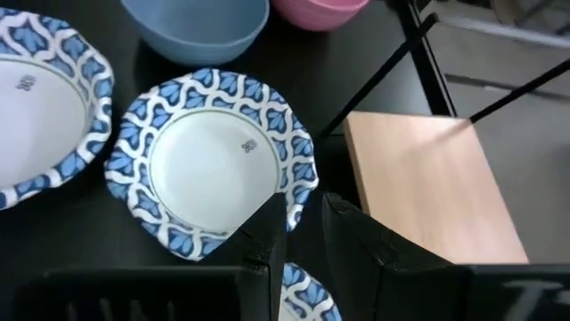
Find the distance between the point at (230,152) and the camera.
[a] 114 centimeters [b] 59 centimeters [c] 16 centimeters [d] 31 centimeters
d
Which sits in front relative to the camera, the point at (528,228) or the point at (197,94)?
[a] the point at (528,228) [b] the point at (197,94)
b
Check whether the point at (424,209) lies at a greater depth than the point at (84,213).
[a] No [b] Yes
b
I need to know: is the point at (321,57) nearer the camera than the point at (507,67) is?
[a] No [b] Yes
b
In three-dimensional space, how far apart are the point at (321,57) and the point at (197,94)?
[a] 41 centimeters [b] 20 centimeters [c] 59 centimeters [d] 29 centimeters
b
